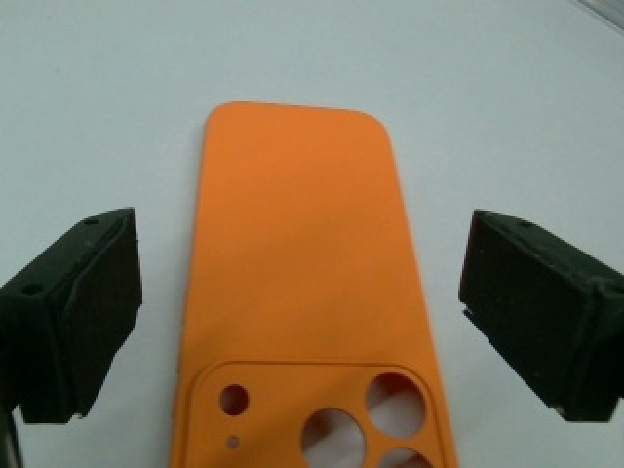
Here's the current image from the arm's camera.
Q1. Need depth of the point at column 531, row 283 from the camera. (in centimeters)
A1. 8.4 cm

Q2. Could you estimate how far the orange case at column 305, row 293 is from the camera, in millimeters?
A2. 132 mm

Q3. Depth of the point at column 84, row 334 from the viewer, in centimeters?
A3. 7.0 cm

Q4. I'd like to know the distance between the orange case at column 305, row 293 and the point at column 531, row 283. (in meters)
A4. 0.066 m

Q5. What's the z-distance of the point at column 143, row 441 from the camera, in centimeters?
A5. 11.1 cm

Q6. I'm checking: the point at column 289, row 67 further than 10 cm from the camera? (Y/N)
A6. Y

